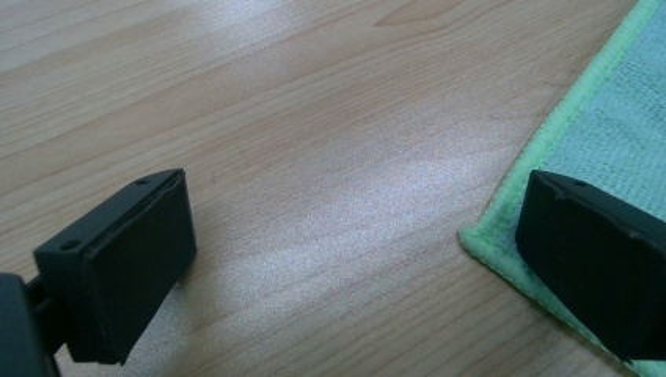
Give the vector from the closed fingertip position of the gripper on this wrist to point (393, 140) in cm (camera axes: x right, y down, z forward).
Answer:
(1.5, -1.1, 0.3)

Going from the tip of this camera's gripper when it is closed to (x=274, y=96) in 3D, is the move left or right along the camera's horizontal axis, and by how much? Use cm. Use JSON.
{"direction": "left", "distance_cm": 2.5}

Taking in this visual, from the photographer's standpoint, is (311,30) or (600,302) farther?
(311,30)

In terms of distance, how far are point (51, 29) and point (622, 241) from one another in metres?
0.184

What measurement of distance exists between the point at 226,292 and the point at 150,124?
6.1cm

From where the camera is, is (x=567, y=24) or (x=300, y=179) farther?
(x=567, y=24)

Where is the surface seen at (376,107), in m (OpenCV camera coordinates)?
(0.015, -0.027, 0.115)

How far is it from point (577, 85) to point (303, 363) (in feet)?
0.404

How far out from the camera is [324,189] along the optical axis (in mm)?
103

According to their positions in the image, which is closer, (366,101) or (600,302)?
(600,302)

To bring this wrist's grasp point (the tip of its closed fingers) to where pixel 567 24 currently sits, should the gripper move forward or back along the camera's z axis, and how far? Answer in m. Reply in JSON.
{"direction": "forward", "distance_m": 0.026}

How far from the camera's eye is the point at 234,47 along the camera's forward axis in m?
0.125

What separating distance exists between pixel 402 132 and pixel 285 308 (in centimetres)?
6.5

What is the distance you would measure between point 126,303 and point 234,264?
0.033 m

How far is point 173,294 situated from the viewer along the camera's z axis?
90 millimetres

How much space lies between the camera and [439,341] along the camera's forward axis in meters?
0.087

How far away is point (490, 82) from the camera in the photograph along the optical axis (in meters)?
0.121

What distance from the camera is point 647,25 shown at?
0.118 metres

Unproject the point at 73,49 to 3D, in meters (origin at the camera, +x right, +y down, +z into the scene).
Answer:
(-0.095, -0.051, 0.123)

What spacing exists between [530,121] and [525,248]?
52 mm

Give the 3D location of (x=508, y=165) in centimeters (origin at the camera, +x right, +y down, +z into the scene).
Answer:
(5.5, -0.7, 10.8)

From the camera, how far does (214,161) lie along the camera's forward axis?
106 millimetres

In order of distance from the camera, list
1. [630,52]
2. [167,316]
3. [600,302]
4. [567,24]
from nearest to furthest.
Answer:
[600,302]
[167,316]
[630,52]
[567,24]

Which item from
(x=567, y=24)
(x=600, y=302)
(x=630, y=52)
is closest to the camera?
(x=600, y=302)

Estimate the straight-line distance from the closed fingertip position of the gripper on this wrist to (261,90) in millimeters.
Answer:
43

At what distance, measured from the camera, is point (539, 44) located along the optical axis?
129mm

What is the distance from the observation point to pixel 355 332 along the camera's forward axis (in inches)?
3.44
